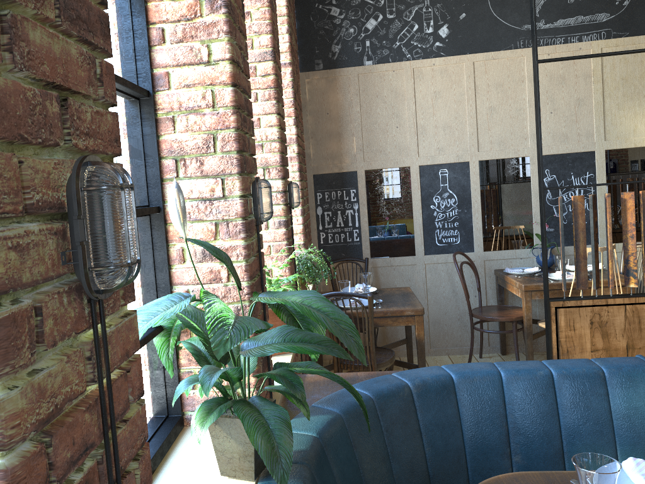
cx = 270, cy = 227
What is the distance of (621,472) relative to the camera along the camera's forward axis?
153 cm

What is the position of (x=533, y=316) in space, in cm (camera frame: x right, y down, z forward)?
(223, 75, 468)

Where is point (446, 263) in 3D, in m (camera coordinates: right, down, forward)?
(1.51, 0.30, 4.74)

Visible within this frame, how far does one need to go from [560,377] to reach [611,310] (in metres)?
1.27

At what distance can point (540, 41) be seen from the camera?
4532 mm

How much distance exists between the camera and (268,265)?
2884 mm

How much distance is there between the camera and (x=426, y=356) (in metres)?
4.81

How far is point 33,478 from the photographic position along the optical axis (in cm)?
49

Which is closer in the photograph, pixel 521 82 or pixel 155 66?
pixel 155 66

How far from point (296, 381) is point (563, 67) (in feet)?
14.2

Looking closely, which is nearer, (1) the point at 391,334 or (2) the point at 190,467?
(2) the point at 190,467

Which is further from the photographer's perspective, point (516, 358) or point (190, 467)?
point (516, 358)

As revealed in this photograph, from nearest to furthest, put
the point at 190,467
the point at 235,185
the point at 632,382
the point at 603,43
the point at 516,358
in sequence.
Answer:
the point at 190,467, the point at 235,185, the point at 632,382, the point at 516,358, the point at 603,43

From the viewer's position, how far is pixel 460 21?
460 cm

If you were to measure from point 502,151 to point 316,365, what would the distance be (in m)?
3.76

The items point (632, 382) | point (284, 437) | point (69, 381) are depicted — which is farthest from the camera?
point (632, 382)

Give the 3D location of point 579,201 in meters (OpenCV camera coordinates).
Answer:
(1.63, -0.14, 2.92)

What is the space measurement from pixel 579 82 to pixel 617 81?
0.94 ft

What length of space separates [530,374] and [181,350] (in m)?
1.22

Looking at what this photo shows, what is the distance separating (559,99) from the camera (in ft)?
14.9

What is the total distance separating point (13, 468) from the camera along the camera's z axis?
464mm

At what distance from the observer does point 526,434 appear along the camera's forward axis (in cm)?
191

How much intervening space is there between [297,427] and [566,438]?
0.97 metres
